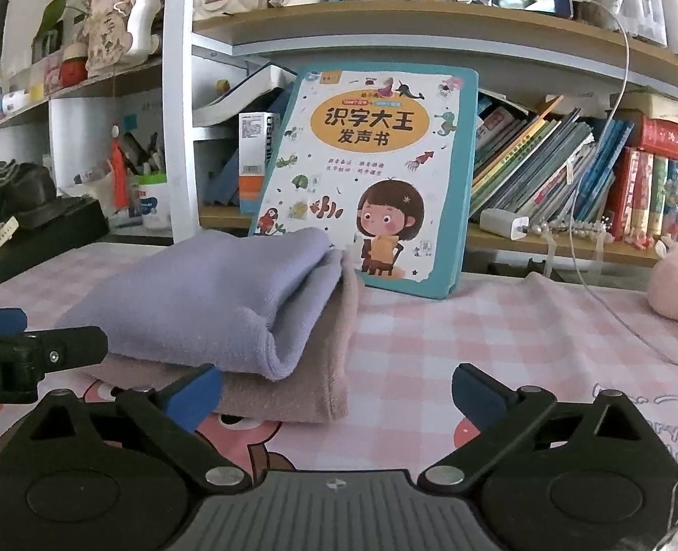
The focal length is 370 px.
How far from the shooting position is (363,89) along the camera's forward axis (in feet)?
1.411

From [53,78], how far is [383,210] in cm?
76.7

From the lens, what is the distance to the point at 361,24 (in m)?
0.429

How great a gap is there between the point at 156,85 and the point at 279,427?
821 mm

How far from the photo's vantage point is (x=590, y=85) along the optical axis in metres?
0.470

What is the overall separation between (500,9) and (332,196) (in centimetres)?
31.6

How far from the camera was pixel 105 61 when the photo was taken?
1.456 feet

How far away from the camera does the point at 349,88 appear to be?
0.437 meters

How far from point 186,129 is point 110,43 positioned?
0.228 metres

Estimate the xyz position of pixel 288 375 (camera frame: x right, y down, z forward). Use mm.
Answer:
(-27, 54, 198)

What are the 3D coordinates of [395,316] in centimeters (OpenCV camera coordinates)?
(5.0, 3.6, 32.5)

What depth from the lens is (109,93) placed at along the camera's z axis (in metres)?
0.683

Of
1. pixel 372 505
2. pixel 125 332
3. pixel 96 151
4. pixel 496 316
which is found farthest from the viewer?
pixel 96 151

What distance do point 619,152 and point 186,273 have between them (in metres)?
0.568

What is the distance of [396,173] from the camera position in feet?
1.306

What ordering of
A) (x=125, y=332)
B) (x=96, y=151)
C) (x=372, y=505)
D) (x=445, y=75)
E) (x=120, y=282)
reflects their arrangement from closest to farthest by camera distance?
(x=372, y=505), (x=125, y=332), (x=120, y=282), (x=445, y=75), (x=96, y=151)

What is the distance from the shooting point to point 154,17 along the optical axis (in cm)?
43.9

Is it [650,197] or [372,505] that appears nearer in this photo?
[372,505]

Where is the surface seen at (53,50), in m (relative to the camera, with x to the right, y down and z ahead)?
(-0.873, -0.693, 0.732)

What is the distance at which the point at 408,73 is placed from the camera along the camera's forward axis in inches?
16.35

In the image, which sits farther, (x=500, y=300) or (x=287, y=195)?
(x=287, y=195)

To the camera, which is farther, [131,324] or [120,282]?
[120,282]

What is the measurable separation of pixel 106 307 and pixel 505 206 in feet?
1.571
